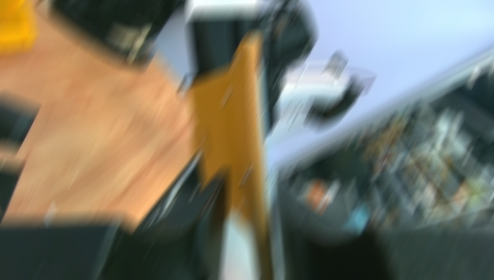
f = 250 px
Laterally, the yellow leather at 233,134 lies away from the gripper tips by 9 mm to the left.
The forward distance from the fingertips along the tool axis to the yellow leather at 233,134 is 6 mm.
